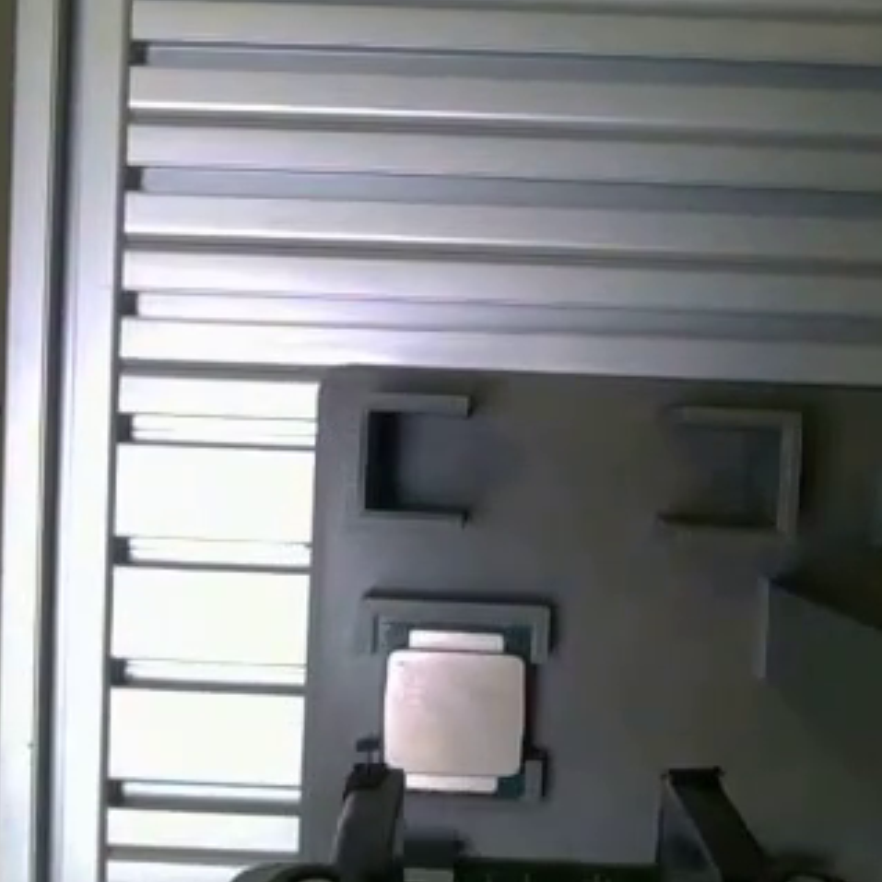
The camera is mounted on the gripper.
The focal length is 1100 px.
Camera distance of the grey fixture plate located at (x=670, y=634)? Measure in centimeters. About 34.4 centimeters from the camera.
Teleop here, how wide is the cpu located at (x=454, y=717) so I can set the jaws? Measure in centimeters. The cpu located at (x=454, y=717): about 4.3 centimeters.
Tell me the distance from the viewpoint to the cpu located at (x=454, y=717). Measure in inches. The camera is 13.0 inches from the cpu located at (x=454, y=717).
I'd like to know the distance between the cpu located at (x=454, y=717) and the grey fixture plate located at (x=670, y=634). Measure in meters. Straight line: 0.073 meters.
